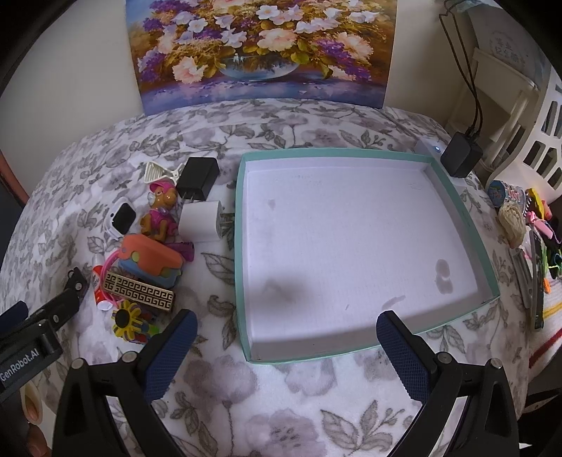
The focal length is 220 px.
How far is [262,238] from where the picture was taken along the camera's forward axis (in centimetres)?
22.1

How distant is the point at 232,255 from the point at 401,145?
0.331 m

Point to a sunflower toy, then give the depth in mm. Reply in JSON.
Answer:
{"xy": [128, 322], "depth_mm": 141}

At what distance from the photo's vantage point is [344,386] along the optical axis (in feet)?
0.510

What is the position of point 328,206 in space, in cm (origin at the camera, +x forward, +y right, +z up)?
(24.2, 5.0, 4.8)

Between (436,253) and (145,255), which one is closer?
(145,255)

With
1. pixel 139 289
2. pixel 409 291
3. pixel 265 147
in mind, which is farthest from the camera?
pixel 265 147

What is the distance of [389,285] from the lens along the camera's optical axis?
19.7cm

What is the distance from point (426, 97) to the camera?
0.377 metres

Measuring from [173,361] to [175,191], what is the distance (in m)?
0.210

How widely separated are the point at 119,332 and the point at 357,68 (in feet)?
1.856

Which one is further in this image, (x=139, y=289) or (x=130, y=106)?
(x=130, y=106)

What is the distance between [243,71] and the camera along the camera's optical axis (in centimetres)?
33.8

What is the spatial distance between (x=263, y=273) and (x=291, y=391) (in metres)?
0.112

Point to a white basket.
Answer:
(541, 141)

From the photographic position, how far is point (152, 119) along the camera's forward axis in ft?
1.248

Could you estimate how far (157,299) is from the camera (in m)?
0.174

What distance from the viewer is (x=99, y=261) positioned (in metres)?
0.209

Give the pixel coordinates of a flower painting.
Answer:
(260, 49)

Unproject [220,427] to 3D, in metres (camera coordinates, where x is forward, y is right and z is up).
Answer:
(0.135, -0.057, -0.158)

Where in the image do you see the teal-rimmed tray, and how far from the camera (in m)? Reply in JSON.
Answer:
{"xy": [241, 246], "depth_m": 0.193}
